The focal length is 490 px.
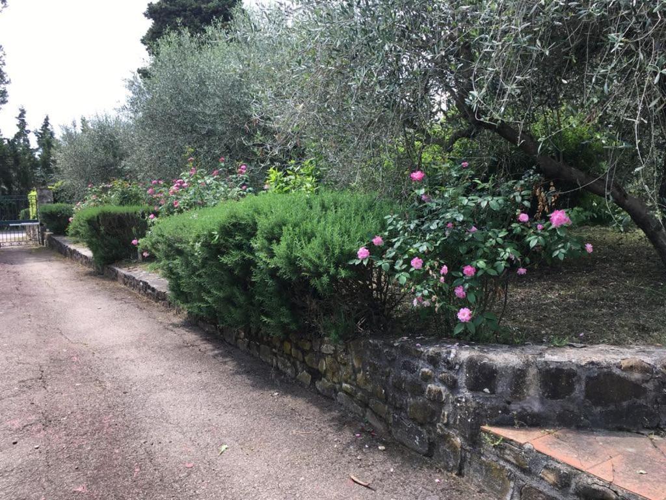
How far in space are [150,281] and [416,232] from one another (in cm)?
529

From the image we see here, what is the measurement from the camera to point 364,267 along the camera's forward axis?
345 cm

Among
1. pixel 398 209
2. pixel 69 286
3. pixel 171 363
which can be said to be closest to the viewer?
pixel 398 209

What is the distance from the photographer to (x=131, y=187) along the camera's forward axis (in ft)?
37.6

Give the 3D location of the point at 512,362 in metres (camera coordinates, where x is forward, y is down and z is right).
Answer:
(2.69, 0.61, 0.98)

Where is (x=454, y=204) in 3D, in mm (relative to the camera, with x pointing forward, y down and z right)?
(3348, -308, 830)

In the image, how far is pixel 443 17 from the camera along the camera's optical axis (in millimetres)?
3551

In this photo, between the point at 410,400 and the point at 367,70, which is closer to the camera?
the point at 410,400

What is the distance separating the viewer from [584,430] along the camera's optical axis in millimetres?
2627

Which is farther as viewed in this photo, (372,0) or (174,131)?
(174,131)

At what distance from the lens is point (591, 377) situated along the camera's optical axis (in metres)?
2.62

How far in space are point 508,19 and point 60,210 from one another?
14595mm

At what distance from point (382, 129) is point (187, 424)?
2.65 meters

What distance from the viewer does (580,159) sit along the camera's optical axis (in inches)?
197

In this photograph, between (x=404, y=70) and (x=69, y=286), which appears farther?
(x=69, y=286)

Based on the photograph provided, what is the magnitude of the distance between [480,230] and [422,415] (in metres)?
1.26

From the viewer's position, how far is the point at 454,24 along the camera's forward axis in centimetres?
349

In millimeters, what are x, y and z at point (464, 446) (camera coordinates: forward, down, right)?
(2754, 1098, 737)

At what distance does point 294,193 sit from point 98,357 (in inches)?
98.1

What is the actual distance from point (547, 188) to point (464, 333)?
2.45 metres

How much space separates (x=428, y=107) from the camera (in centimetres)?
383

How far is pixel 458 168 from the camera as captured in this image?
371cm

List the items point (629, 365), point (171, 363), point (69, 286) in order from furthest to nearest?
point (69, 286) > point (171, 363) > point (629, 365)
